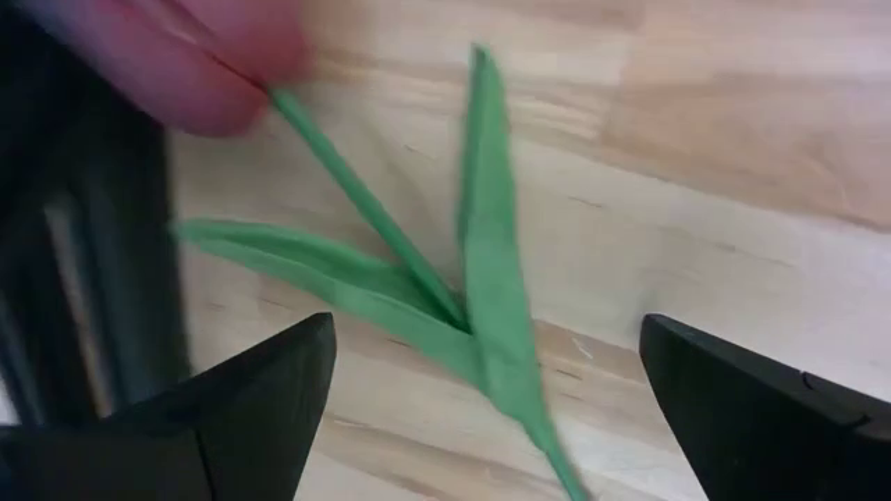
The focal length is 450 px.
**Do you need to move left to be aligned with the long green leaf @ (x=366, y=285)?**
Yes

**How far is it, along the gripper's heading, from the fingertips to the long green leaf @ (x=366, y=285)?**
2.4 centimeters

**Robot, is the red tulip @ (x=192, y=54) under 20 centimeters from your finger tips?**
Yes

